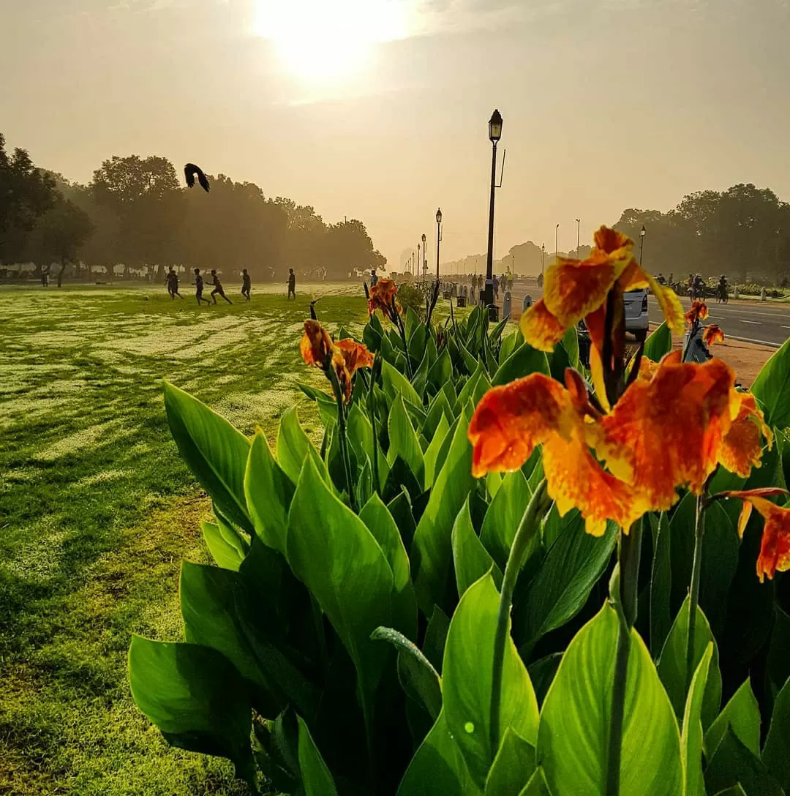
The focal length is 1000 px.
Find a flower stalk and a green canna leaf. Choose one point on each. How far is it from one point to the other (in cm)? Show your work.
Flower stalk: pixel (508, 600), depth ~ 103.4 cm
Green canna leaf: pixel (478, 681), depth ~ 107.7 cm
Difference in the image plane ~ 10.0 cm
Depth difference = 107.7 - 103.4 = 4.3 cm
Total distance = sqrt(difference in the image plane**2 + depth difference**2) = sqrt(10.0**2 + 4.3**2) = 10.9 cm
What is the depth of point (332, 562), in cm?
112.9
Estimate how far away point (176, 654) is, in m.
1.172
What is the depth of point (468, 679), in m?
1.077
